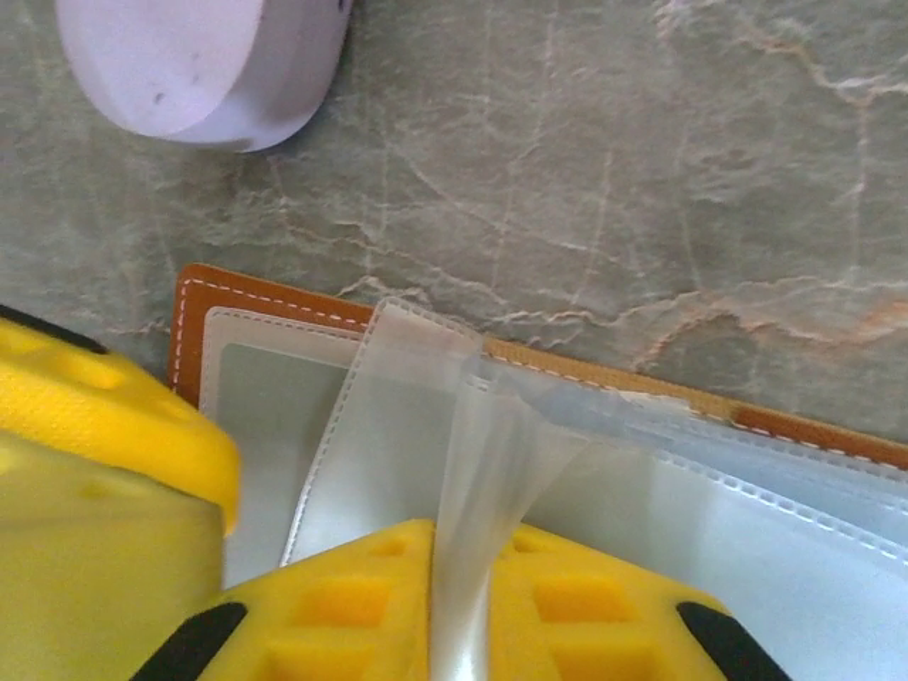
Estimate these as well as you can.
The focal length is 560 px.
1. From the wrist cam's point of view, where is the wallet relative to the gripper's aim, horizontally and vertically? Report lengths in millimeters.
left by 15mm; up by 19mm
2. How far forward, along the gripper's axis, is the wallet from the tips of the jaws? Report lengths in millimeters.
10mm
